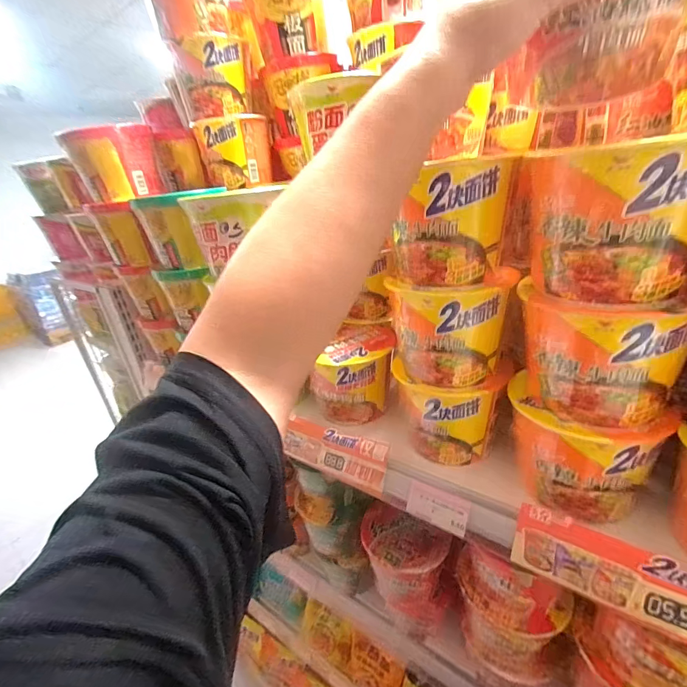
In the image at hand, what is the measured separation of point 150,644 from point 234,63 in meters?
0.723

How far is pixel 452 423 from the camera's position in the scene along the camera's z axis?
41.5 cm

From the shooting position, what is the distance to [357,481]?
483 millimetres

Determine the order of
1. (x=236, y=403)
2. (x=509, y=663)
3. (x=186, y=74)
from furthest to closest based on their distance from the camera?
(x=186, y=74), (x=509, y=663), (x=236, y=403)

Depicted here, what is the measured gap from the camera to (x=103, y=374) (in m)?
1.043

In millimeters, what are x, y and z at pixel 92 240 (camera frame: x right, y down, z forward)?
(-567, -232, 841)

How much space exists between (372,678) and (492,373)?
0.780 m

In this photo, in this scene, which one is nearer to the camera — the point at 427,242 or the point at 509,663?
the point at 427,242

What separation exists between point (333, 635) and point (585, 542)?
2.456 ft

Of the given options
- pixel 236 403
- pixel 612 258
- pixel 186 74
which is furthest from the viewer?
pixel 186 74

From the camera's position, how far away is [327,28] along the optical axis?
0.605 metres

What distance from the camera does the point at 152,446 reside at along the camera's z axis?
0.623 feet

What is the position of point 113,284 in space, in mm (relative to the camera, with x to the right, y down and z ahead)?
(-450, -115, 731)

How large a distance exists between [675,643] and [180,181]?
0.924 metres

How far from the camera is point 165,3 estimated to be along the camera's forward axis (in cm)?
55.0

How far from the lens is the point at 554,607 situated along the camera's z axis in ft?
1.449

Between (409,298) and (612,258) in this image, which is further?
(409,298)

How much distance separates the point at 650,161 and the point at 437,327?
194 millimetres

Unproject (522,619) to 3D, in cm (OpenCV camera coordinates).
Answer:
(20.7, 31.8, 43.1)

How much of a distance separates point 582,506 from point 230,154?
0.691 m

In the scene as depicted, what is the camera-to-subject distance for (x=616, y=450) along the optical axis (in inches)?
12.33

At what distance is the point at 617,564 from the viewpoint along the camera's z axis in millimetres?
327

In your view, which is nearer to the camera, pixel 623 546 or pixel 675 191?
pixel 675 191
